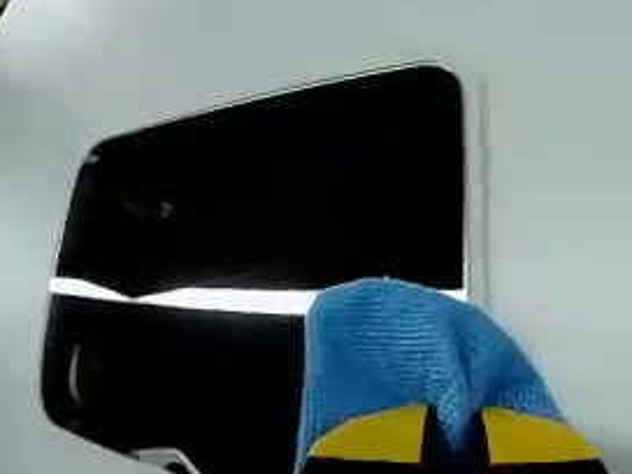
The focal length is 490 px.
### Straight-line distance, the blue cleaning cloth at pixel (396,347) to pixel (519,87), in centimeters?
around 9.9 cm

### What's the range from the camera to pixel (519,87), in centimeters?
around 14.9 cm

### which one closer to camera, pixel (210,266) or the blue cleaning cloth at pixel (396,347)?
the blue cleaning cloth at pixel (396,347)

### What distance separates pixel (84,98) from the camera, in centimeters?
around 29.6 cm

